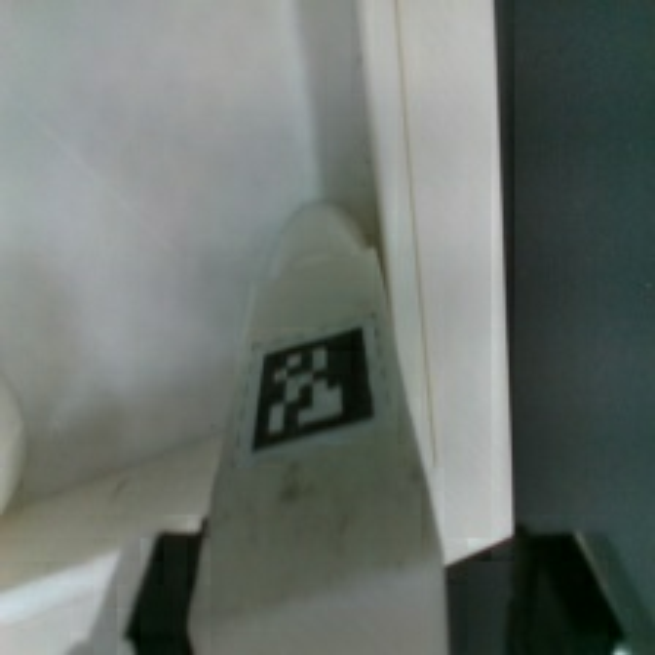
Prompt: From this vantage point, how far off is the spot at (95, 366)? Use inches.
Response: 5.8

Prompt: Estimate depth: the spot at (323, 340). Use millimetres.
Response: 90

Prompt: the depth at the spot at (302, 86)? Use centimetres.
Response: 13.0

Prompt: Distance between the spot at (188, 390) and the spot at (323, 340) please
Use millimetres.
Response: 75

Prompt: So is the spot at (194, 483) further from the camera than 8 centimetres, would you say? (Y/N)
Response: Y

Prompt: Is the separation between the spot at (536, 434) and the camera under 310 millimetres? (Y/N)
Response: Y

